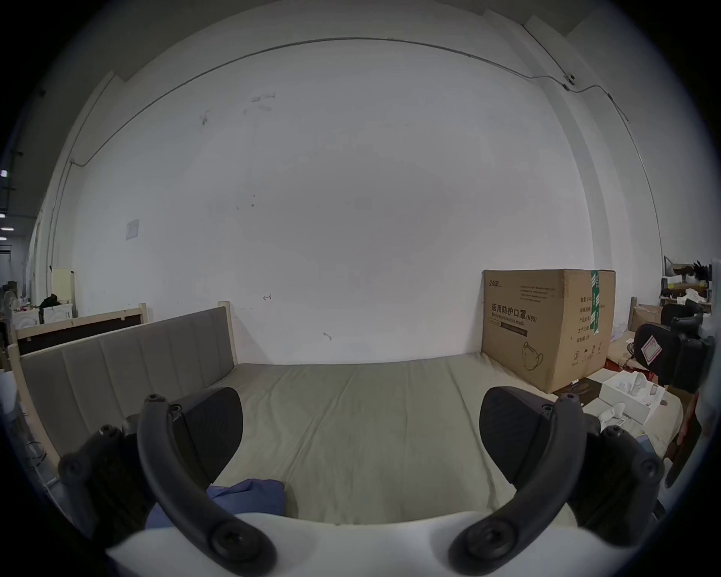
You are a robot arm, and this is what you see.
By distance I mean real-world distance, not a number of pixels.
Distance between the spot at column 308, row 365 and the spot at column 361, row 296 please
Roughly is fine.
49 cm

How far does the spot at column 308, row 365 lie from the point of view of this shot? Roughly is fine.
113 cm

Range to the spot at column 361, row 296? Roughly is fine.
115 cm

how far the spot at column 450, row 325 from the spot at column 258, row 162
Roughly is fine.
154 cm

